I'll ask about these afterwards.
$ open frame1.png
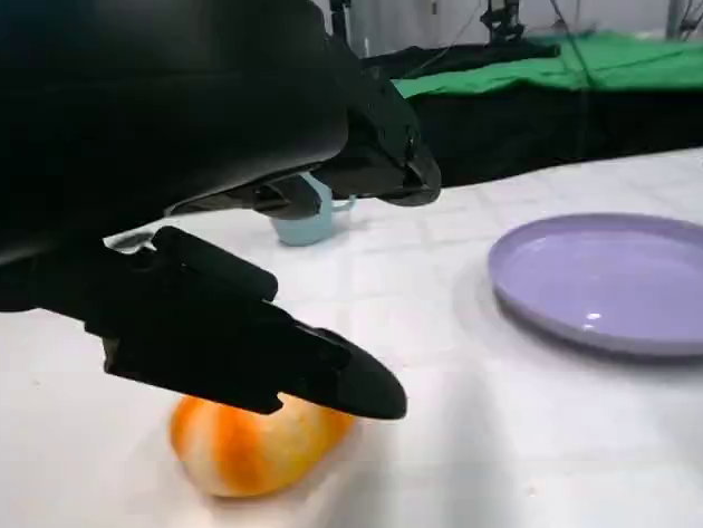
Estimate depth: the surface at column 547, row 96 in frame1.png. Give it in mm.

808

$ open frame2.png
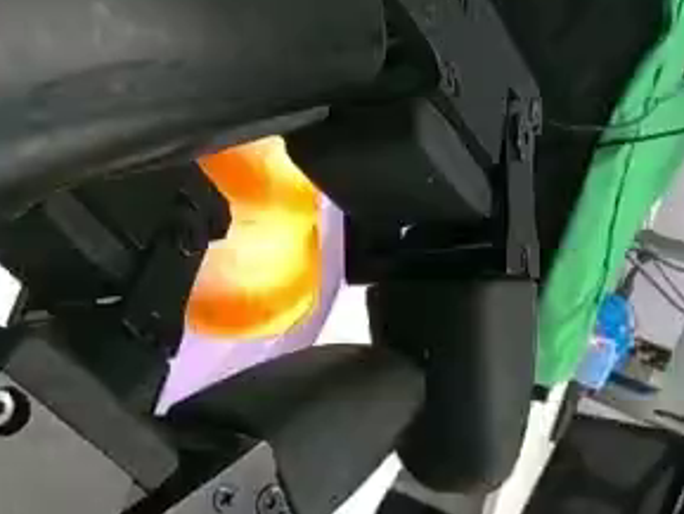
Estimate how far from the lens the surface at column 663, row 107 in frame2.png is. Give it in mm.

1043

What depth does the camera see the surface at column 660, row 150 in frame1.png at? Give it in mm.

839

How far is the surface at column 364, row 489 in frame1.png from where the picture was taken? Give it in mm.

224

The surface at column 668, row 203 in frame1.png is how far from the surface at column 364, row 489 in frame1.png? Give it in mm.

477

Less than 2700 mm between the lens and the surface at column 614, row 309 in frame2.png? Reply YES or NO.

YES

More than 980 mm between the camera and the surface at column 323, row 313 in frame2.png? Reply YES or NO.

NO

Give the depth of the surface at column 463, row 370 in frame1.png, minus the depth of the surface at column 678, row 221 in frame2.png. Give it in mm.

-2133

